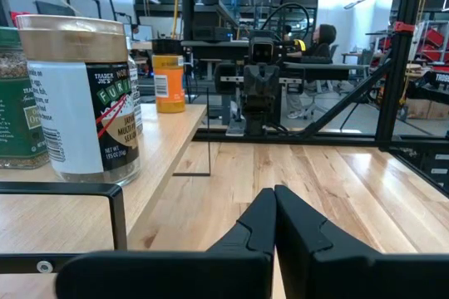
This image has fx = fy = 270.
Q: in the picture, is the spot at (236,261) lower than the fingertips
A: Yes
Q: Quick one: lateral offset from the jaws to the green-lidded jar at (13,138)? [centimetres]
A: Left 20 centimetres
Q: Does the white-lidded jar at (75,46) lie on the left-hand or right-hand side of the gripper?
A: Left
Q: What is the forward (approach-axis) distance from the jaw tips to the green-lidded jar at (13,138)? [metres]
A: 0.10 metres
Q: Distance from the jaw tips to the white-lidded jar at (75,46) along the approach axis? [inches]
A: 3 inches
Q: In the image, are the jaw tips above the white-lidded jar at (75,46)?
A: No
